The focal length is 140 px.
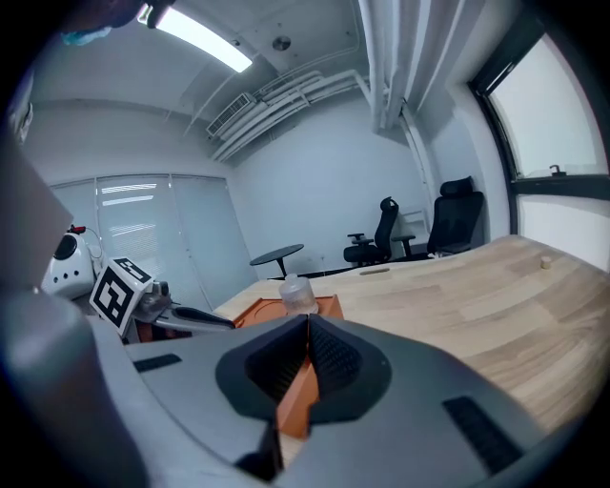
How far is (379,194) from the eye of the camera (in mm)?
1809

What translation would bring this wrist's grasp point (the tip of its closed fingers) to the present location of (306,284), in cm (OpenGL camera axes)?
(0.6, -3.3, -18.0)

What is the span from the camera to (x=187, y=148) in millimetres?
1747

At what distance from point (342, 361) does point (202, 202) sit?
2685 millimetres

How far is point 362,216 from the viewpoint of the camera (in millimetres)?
1967

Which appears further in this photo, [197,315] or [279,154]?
[279,154]

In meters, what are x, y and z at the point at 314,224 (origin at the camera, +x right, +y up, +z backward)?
(0.111, 0.291, -2.266)

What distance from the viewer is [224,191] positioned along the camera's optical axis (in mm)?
2384

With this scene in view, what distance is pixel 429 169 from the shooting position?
1.150m

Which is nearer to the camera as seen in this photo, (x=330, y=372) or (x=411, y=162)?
(x=330, y=372)

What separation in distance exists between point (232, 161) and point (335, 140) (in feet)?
6.973

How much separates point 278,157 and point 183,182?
1.606m

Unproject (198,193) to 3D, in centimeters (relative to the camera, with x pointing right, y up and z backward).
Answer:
(-176.3, 79.4, -194.7)

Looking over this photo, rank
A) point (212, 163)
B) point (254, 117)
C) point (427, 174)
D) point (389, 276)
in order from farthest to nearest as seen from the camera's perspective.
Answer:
point (212, 163) → point (254, 117) → point (427, 174) → point (389, 276)

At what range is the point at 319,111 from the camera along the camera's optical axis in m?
1.815

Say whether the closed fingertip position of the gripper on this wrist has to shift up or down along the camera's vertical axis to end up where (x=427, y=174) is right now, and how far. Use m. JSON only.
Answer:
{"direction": "up", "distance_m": 0.779}

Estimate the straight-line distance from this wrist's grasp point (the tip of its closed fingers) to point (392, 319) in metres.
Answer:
0.289

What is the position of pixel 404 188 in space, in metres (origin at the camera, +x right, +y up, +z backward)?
(1.317, 0.737, -1.656)

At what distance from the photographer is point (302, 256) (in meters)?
2.488

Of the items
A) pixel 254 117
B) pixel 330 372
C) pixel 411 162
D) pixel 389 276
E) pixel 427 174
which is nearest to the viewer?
pixel 330 372

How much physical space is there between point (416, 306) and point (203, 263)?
2.411 m

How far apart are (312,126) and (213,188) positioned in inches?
77.78

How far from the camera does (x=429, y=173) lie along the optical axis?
1.168 meters

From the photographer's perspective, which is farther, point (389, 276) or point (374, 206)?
point (374, 206)

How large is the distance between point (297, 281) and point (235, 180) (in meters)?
3.027

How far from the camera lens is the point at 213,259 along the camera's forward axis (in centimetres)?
202.8

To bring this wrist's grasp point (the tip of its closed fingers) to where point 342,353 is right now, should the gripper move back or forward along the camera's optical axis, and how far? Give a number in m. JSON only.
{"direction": "back", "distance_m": 0.028}
